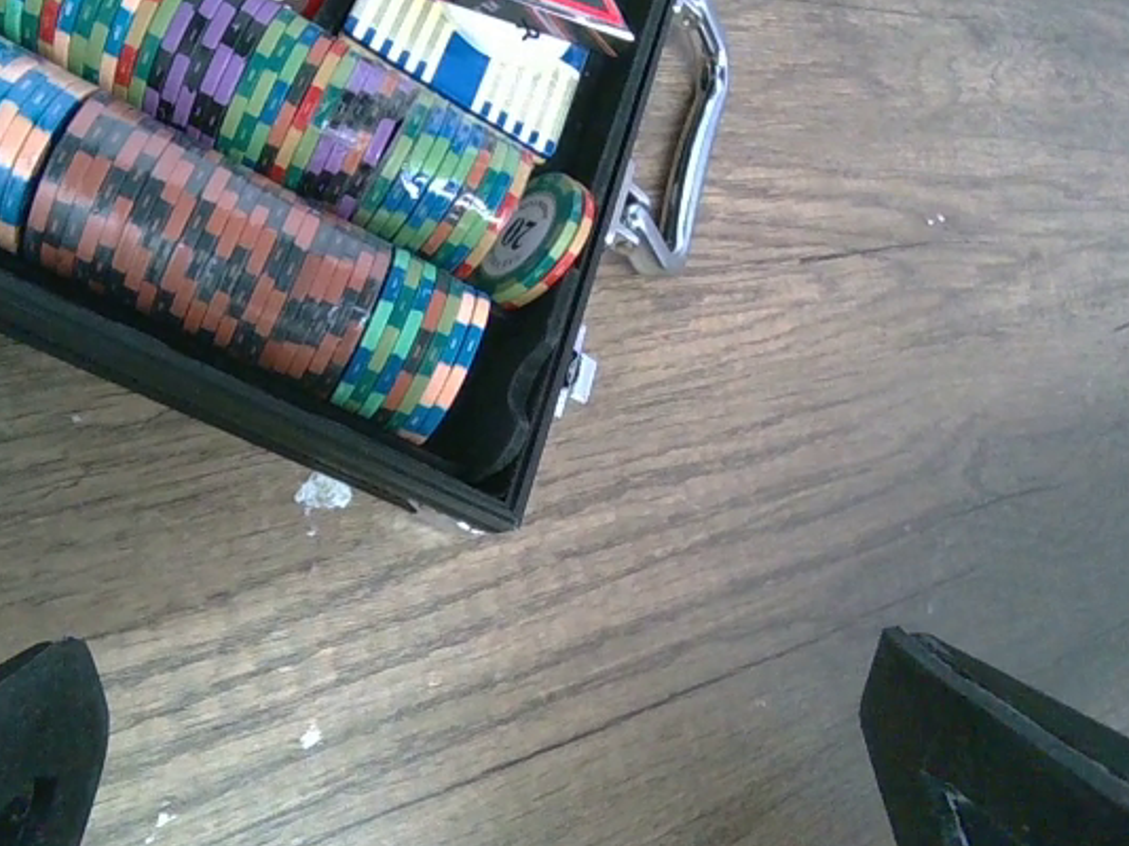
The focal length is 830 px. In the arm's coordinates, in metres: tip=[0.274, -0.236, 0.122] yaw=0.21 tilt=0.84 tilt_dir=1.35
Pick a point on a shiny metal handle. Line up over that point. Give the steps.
Shiny metal handle: at (652, 240)
Where the gripper would land: (281, 671)
Error right in the picture: about 0.096 m
Error up in the picture: about 0.120 m
Picture right, in the arm's axes = (cos(yaw), sin(yaw)) = (cos(0.21), sin(0.21)) = (0.978, 0.208)
Picture up, in the arm's axes = (-sin(yaw), cos(yaw)) = (-0.208, 0.978)
Move = error right * picture right + error up * picture up = 0.096 * (0.978, 0.208) + 0.120 * (-0.208, 0.978) = (0.069, 0.137) m
Goal = tip + move = (0.274, -0.236) + (0.069, 0.137) = (0.343, -0.099) m
Distance to move = sqrt(0.069^2 + 0.137^2) = 0.153 m
Lined up before the move (within 0.02 m)? 0.153 >= 0.02, so no
